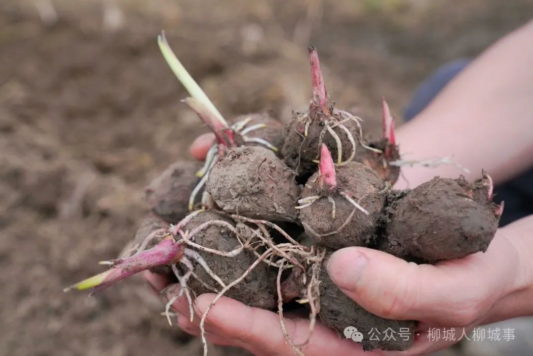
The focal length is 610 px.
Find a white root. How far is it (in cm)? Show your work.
Position in the image: (428, 163)
Edge pixels: (388, 162), (470, 169)
Apparent size = sqrt((470 - 388)^2 + (169 - 162)^2) = 82 px
Actual size: about 4.0 cm
Depth = focal length * actual size / apparent size = 610 * 4.0 / 82 = 29.8 cm
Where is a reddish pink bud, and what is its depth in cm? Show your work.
Position in the image: (134, 266)
Edge pixels: (65, 290), (182, 245)
Apparent size = sqrt((182 - 65)^2 + (290 - 245)^2) = 125 px
Actual size: about 5.3 cm
Depth = focal length * actual size / apparent size = 610 * 5.3 / 125 = 25.9 cm
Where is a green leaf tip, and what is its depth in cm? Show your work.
Position in the image: (186, 78)
Edge pixels: (157, 36), (225, 126)
Apparent size = sqrt((225 - 157)^2 + (126 - 36)^2) = 113 px
Actual size: about 5.5 cm
Depth = focal length * actual size / apparent size = 610 * 5.5 / 113 = 29.7 cm
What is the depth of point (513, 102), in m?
0.351
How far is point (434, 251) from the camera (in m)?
0.237
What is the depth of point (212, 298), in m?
0.259
